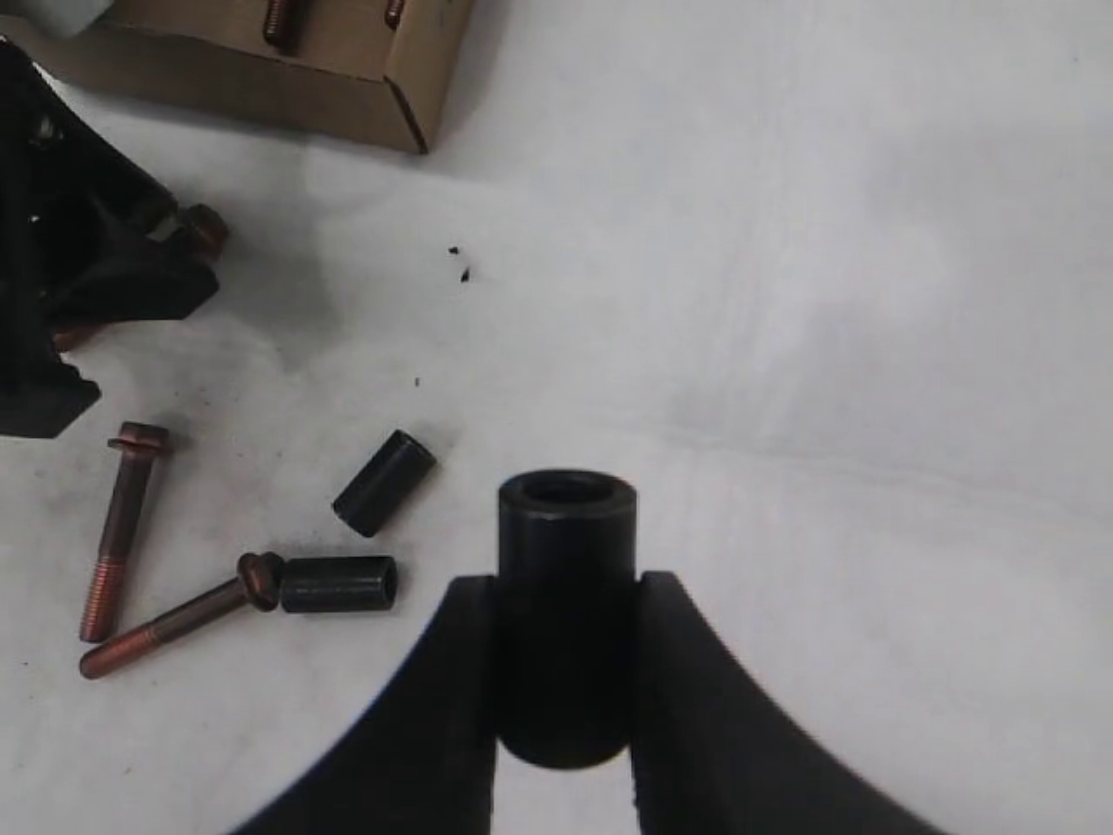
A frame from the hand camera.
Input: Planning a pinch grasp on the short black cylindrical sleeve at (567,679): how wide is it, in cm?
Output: 1.7 cm
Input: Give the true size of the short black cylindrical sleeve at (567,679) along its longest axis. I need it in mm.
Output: 38 mm
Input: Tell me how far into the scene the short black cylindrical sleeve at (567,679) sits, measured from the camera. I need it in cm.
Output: 10.3 cm
